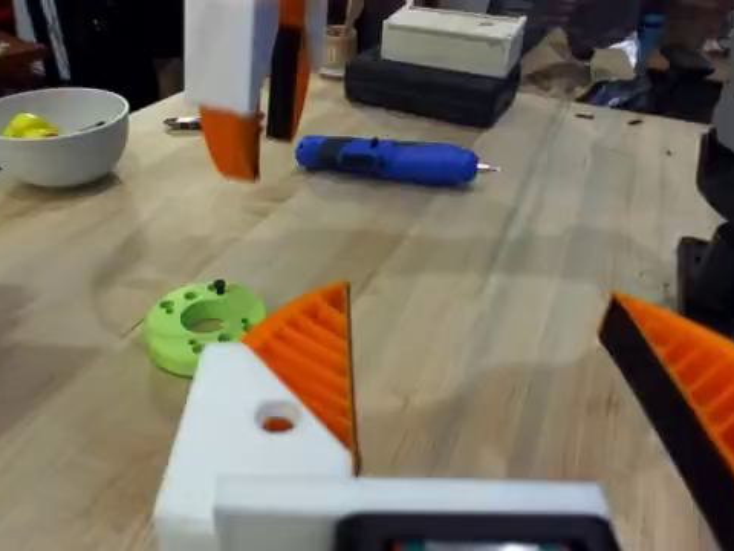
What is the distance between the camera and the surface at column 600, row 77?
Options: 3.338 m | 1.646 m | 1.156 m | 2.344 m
1.156 m
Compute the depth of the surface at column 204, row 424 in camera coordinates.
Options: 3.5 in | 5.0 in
5.0 in
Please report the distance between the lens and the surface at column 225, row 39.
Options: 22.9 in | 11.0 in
11.0 in
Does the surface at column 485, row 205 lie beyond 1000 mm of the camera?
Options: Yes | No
No
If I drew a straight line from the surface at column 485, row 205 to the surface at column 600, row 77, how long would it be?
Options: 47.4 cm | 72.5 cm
72.5 cm
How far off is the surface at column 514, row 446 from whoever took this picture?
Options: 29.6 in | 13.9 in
13.9 in
